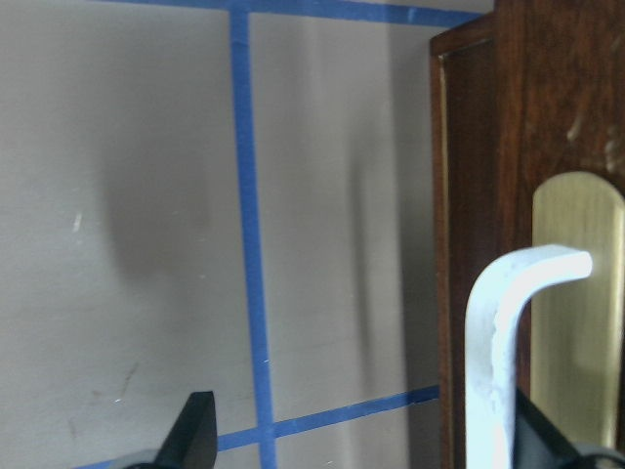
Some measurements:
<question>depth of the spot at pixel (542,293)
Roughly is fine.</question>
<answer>The depth is 6 inches.</answer>
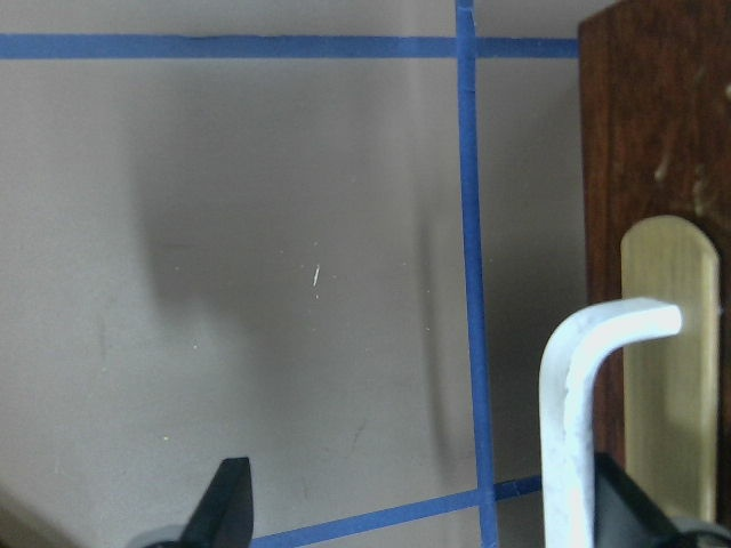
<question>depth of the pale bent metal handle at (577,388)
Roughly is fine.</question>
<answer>The depth is 5 inches.</answer>
